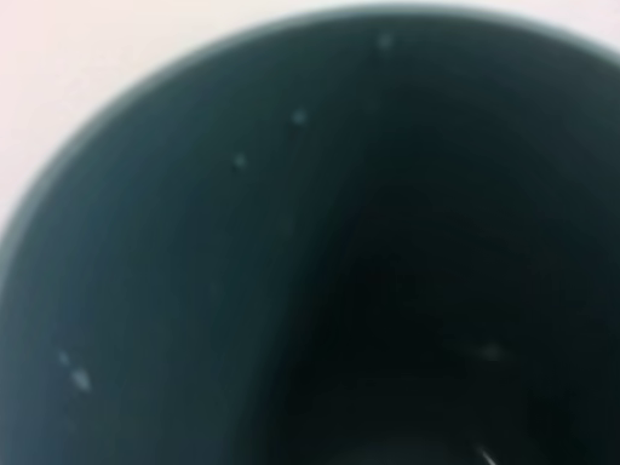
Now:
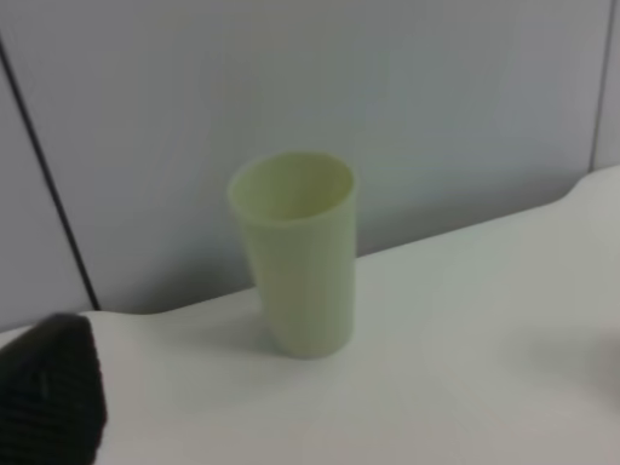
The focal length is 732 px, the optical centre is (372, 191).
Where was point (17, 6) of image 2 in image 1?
out of view
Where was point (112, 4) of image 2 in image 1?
out of view
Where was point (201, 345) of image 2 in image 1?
out of view
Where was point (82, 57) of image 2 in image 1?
out of view
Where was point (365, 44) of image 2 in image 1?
out of view
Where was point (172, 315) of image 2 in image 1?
out of view
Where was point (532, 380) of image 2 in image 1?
out of view
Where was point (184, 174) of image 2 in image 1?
out of view
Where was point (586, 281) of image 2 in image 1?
out of view
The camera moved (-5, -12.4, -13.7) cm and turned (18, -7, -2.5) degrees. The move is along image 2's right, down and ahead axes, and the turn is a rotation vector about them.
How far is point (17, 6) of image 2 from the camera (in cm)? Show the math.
Match in image 1: out of view, so can't triangulate
Depth: about 37.7 cm
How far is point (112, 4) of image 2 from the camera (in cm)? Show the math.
Match in image 1: out of view, so can't triangulate
Depth: about 39.6 cm
